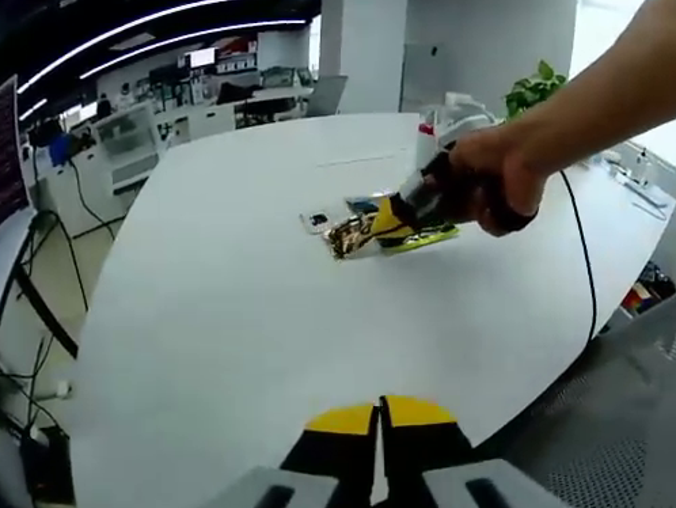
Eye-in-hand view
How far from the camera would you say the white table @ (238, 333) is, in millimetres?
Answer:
260 millimetres
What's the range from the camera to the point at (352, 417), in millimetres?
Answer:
90 millimetres
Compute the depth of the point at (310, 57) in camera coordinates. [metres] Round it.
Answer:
4.67 metres
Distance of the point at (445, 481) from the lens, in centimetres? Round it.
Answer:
5 centimetres
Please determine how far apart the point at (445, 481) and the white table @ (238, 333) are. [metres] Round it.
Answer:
0.25 metres
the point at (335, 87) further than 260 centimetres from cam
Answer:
No
